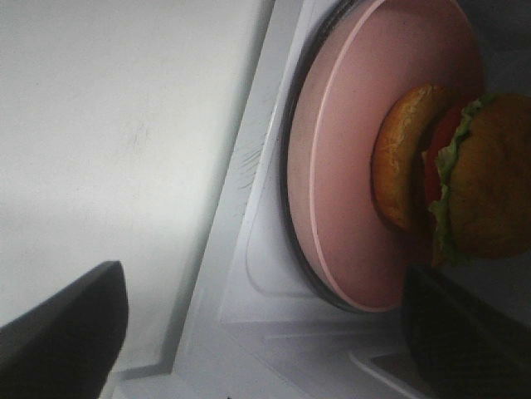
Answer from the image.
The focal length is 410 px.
Operator: If a tag for the gripper must sit beside it facing the burger, should it go on the gripper's left or right side?
1. right
2. left
Robot: 1
Operator: Where should a robot be, right or left of the burger, to pull it away from the side edge of the picture it's nearest?
1. right
2. left
Robot: 2
